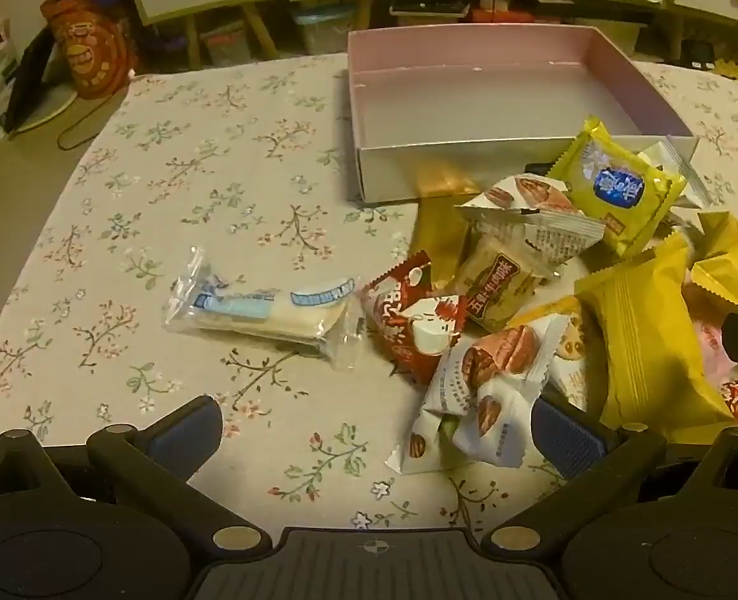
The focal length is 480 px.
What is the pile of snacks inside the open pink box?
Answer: The snacks aren't in the box; they are piled on the tablecloth in front of it, and the box looks empty.
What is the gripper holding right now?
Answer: Nothing, it's open
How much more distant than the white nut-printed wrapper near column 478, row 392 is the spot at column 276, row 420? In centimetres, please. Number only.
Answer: 6.3
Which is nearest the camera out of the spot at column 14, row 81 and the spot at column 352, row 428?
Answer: spot at column 352, row 428
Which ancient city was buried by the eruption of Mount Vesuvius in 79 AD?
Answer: Pompeii
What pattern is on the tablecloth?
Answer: Small flowers and leafy sprigs
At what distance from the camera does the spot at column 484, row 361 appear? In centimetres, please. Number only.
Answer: 18.7
